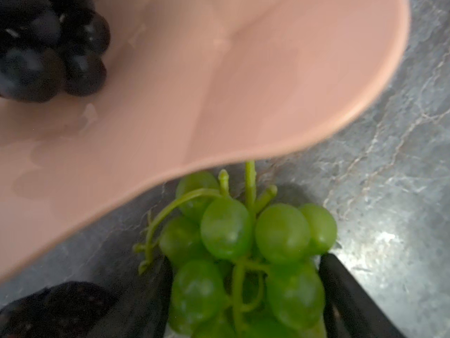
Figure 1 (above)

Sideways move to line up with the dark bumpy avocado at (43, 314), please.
left by 6 centimetres
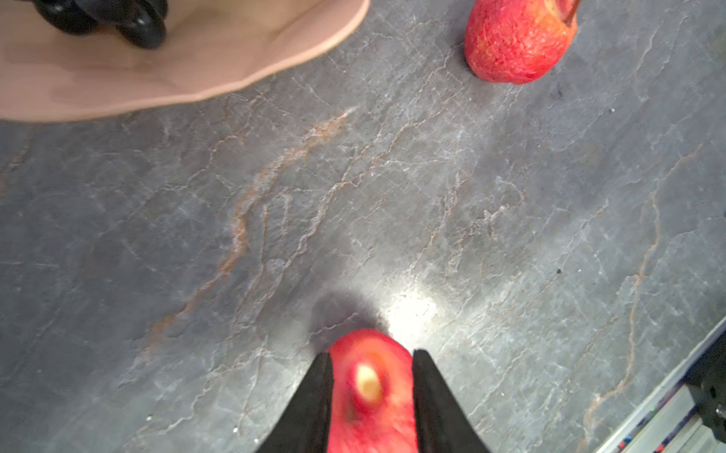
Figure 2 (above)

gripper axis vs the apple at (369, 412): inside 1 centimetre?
no
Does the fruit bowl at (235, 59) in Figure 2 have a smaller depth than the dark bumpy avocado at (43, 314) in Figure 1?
no
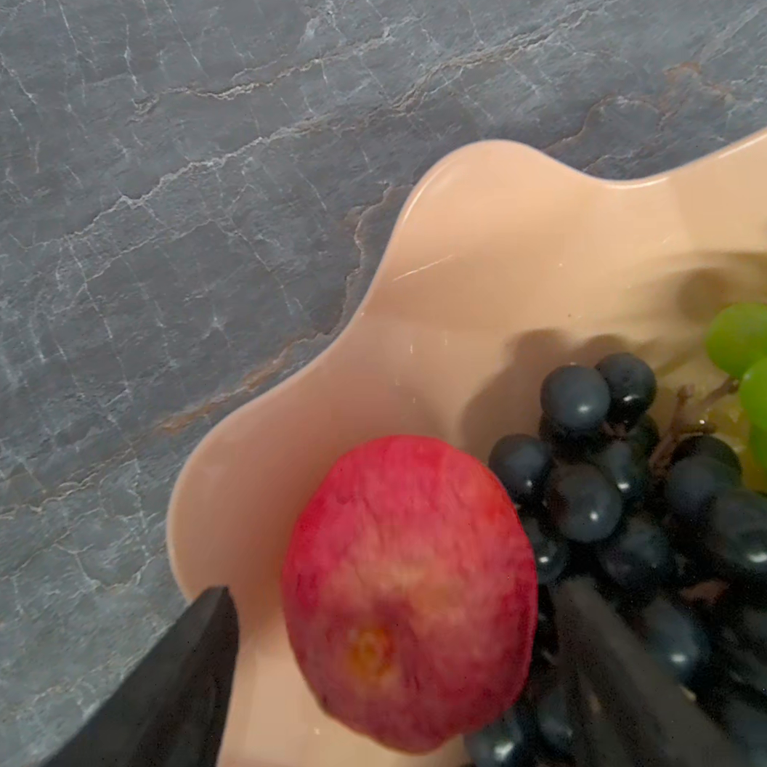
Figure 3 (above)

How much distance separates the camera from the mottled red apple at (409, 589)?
9 centimetres
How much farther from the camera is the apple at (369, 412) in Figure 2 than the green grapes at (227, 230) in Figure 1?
3 centimetres
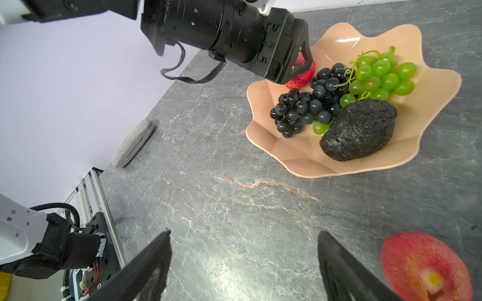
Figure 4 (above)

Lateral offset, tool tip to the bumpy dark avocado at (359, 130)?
right by 13 centimetres
